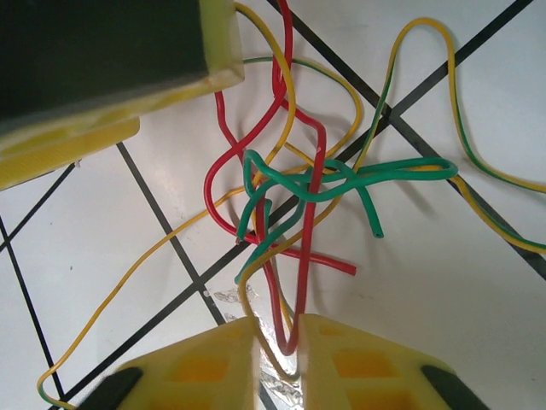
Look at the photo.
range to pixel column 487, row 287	10.1cm
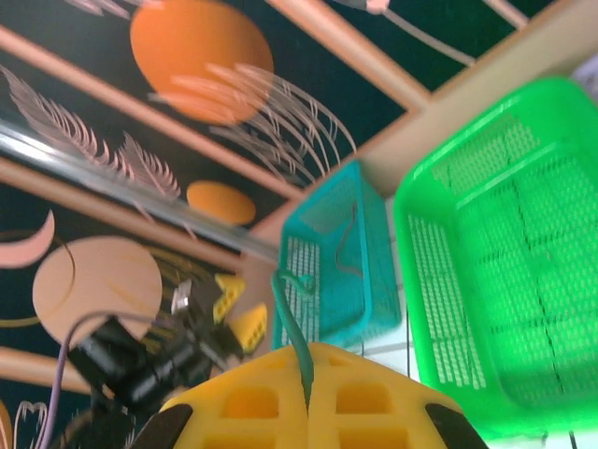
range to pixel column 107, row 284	80.7cm
